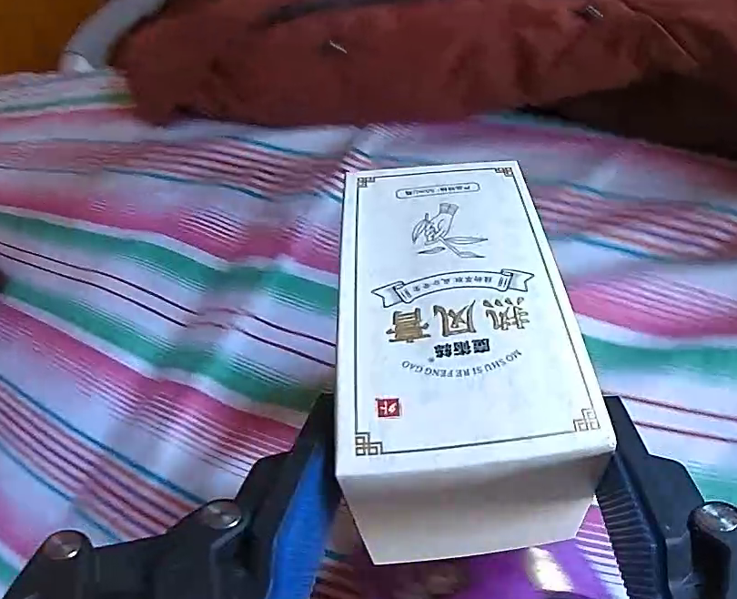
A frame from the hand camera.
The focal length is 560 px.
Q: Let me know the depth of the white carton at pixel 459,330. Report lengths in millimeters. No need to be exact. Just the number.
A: 109
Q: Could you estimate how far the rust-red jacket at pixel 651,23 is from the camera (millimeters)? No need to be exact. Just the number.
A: 194
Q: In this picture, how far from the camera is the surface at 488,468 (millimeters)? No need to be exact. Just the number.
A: 90
